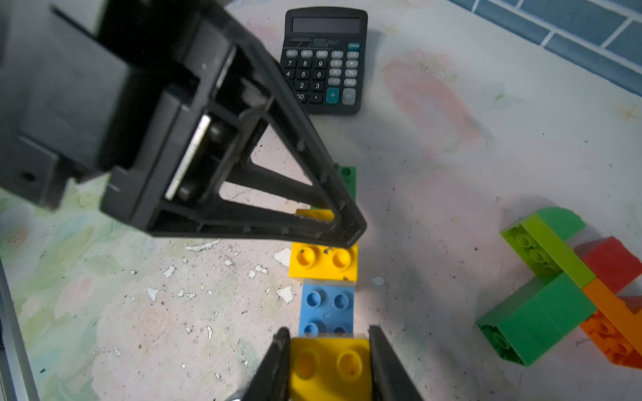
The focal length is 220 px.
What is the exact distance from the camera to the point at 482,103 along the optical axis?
31.0 cm

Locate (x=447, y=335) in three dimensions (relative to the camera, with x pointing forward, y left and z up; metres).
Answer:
(0.211, -0.115, -0.111)

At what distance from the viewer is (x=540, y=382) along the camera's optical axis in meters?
0.20

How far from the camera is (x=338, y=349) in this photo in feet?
0.26

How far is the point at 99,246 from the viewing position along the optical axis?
0.26 metres

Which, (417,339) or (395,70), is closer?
(417,339)

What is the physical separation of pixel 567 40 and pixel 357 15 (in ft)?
1.03

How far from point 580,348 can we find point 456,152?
8.29 inches

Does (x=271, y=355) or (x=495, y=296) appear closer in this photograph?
(x=271, y=355)

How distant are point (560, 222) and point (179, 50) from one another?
1.007 ft

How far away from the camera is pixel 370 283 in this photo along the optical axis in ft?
0.76

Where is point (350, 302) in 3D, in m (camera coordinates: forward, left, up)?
(0.112, -0.013, -0.044)

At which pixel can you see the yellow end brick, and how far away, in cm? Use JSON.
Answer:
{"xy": [329, 373], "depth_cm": 7.7}

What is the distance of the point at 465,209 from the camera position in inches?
10.07

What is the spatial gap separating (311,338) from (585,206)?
34.3 centimetres

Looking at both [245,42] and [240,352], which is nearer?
[245,42]

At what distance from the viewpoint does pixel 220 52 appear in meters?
0.06

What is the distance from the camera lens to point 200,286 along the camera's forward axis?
0.786ft
